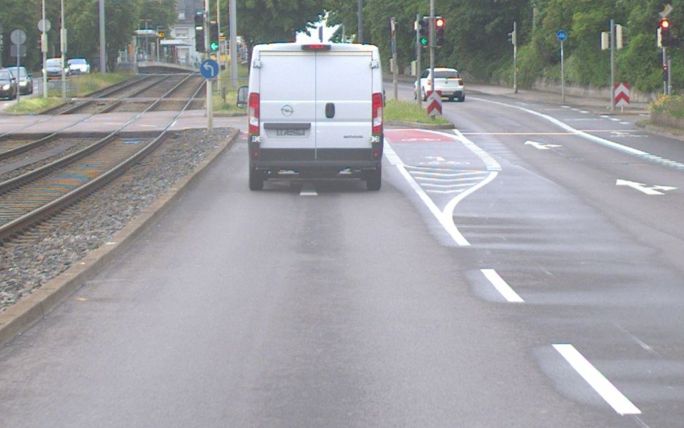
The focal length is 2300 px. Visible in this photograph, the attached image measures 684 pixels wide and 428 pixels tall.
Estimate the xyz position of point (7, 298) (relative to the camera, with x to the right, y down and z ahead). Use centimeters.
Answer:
(-259, 65, 1791)

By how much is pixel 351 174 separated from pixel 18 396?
22445 mm

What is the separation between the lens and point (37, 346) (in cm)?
1473

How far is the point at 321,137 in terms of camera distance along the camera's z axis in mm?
33542

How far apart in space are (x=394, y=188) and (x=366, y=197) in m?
1.37

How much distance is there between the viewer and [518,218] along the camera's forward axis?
28.3 m

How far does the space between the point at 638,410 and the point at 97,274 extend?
7.95 meters

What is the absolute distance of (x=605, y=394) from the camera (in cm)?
1247

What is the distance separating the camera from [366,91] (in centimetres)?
3365

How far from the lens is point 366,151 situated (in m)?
33.7

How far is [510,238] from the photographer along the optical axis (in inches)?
974

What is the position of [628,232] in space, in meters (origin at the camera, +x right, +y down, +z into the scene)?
(3.19, 0.21, 25.70)

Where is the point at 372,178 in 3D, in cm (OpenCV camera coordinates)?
(46, -53, 3462)

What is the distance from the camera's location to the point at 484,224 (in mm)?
27483

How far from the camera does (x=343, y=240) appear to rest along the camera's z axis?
956 inches
